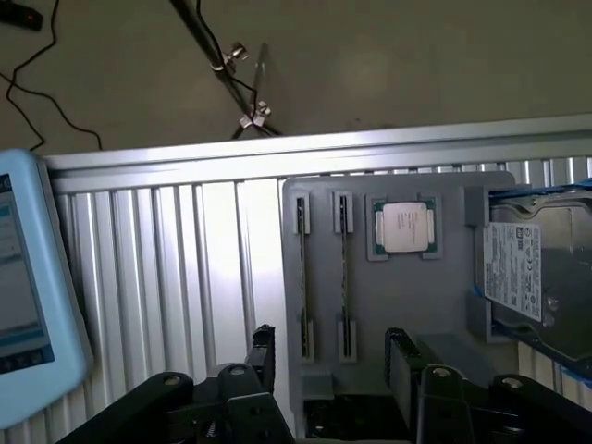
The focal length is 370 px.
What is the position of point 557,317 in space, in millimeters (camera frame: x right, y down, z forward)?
(153, 54, 211)

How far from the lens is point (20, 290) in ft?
0.983

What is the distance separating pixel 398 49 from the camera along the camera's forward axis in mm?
1177

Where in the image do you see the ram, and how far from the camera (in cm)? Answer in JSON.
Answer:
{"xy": [344, 278], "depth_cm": 31.8}

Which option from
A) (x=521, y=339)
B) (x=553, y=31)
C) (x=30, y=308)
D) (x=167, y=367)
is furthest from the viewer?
(x=553, y=31)

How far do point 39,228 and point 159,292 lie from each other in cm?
11.1

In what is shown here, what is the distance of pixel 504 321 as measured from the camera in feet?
0.887

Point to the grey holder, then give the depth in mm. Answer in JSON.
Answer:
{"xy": [407, 306], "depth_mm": 324}

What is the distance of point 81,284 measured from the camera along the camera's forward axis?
0.335 metres

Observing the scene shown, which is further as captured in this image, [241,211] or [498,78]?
[498,78]

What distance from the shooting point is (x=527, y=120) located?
32.3 cm

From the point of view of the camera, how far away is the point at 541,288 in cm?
22.4

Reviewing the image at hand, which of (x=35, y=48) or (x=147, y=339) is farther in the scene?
(x=35, y=48)

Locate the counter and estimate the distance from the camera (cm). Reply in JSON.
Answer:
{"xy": [167, 268], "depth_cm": 33.4}

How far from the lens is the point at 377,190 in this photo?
0.321 m

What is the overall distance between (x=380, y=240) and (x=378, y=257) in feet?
0.048

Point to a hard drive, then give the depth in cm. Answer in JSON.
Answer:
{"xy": [523, 268], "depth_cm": 24.3}

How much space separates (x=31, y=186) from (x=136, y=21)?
45.27 inches

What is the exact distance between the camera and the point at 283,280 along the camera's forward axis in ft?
1.086

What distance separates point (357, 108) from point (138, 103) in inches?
28.33

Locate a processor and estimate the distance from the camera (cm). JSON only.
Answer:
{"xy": [404, 227], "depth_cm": 30.9}

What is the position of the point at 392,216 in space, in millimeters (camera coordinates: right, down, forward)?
(82, -8, 309)
